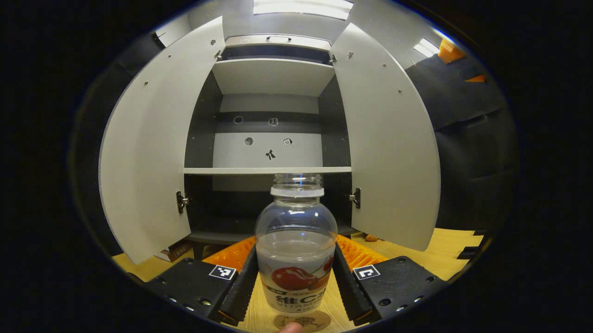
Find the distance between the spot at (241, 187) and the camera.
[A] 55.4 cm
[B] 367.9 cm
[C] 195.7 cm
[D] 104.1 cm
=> [A]
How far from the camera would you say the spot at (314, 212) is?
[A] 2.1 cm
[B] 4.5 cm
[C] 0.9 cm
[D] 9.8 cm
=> [D]
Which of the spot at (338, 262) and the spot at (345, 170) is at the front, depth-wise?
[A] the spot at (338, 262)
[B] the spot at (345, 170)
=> [A]
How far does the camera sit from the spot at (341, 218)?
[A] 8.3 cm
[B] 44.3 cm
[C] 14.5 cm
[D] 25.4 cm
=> [B]
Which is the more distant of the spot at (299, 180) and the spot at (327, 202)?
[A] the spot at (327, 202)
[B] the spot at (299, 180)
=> [A]
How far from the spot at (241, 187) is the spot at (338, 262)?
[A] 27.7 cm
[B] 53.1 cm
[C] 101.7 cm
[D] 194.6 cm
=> [B]
